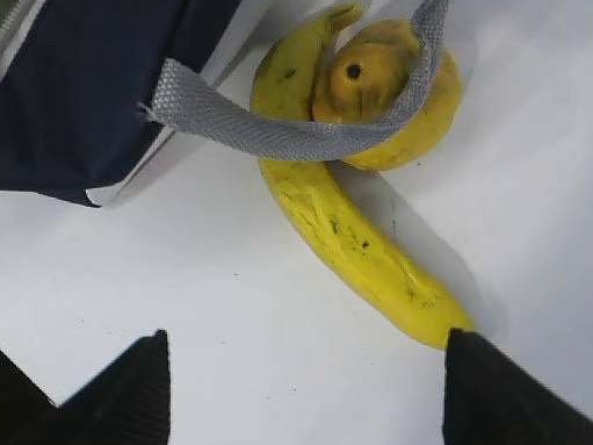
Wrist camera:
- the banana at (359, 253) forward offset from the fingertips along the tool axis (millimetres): 164
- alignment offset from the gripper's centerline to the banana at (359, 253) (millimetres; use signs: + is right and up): (32, -49)
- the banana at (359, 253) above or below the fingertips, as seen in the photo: above
